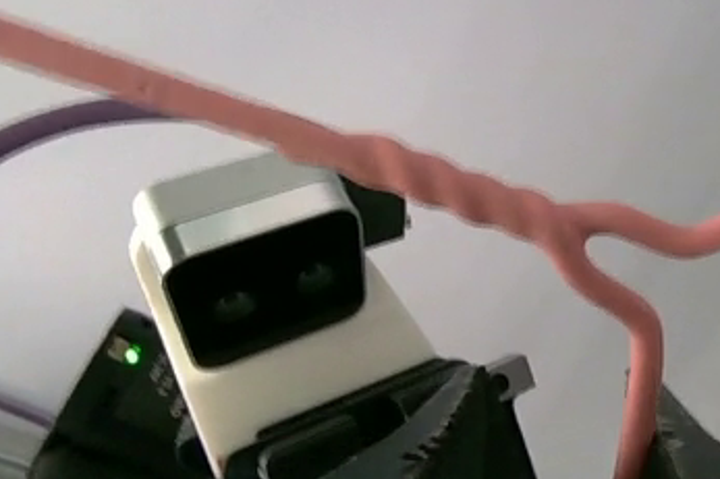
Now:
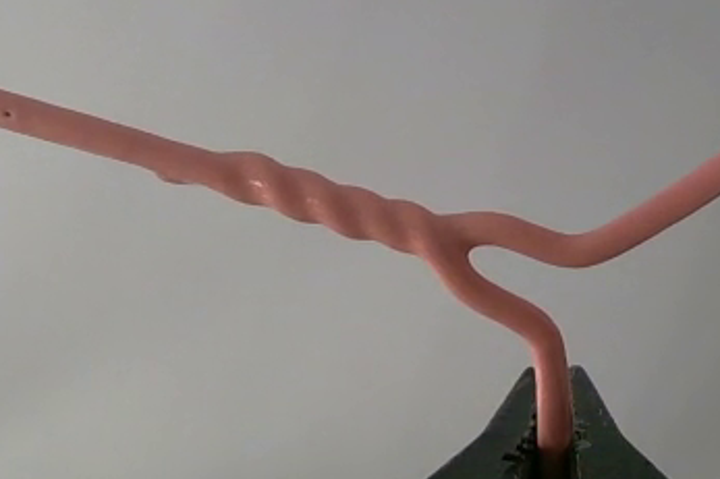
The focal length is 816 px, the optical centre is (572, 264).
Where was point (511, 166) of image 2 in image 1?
[483, 23]
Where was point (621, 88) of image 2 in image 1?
out of view
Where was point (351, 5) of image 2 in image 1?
out of view
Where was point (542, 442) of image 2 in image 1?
on the gripper
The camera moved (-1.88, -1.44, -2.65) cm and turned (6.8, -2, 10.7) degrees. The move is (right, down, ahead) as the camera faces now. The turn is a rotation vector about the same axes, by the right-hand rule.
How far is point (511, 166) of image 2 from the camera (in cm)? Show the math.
Same point in image 1: (483, 23)
Lens distortion: small
With the camera's turn undone = (483, 23) rotated by (-6.8, 2, -10.7) degrees = (481, 143)
Shift in x = 481 - 511 = -30 px
Pixels from centre = 481 - 572 = -91 px
Depth = (focal length × move right - pixels from centre × move ahead) / shift = (816 × (-1.88) - (-91) × (-2.65)) / (-30) = (-1534.08 - 241.15) / (-30) = -1775.23 / (-30) = 59.2 cm
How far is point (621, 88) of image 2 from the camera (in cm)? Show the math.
Same point in image 1: out of view, so can't triangulate
Estimated depth ≈ 57.5 cm
